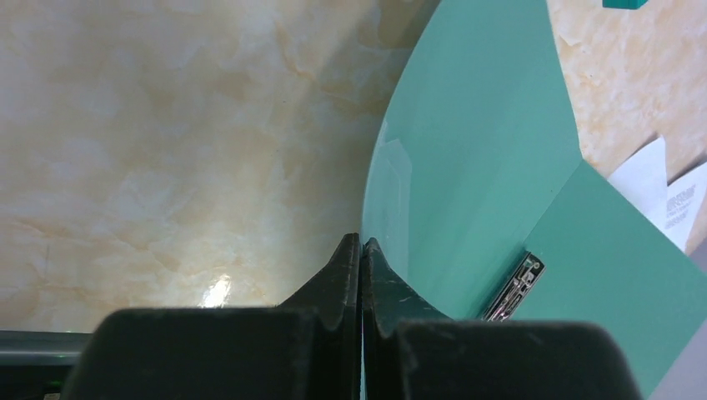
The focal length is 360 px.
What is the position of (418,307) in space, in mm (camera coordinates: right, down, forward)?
(13, 24, 80)

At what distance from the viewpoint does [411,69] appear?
198 millimetres

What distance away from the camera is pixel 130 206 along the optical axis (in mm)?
186

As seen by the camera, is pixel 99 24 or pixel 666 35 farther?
pixel 666 35

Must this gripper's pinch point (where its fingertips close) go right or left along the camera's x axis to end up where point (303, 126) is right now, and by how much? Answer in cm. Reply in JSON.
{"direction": "left", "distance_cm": 3.2}

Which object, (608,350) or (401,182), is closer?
(608,350)

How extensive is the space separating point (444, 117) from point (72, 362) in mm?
268

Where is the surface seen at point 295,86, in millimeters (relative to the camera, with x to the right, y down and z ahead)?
(-34, -61, 193)

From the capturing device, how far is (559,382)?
29 millimetres

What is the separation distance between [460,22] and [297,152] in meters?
0.119

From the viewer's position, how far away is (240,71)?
17.7cm

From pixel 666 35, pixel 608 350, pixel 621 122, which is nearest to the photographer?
pixel 608 350

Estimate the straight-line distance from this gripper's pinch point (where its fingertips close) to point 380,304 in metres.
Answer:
0.070

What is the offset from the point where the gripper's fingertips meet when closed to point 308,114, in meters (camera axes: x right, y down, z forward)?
(-0.029, -0.068, 0.055)

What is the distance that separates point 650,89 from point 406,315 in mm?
398

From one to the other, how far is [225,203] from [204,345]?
0.189 meters

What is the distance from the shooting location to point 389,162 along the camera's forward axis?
201 mm

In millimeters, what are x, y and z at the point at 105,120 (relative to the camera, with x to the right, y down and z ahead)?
(-116, -36, 162)

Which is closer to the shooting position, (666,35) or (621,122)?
(666,35)

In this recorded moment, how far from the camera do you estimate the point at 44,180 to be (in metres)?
0.164

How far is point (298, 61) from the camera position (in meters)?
0.187

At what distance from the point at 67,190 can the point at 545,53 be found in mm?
302

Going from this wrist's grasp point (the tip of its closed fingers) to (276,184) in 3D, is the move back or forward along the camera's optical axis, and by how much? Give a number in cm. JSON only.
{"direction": "forward", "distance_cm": 6.8}

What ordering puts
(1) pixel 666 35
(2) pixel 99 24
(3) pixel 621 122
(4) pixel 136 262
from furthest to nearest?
1. (3) pixel 621 122
2. (1) pixel 666 35
3. (4) pixel 136 262
4. (2) pixel 99 24

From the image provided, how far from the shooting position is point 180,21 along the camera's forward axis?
0.513ft

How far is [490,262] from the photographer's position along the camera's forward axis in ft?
1.095

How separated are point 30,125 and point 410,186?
0.190 metres
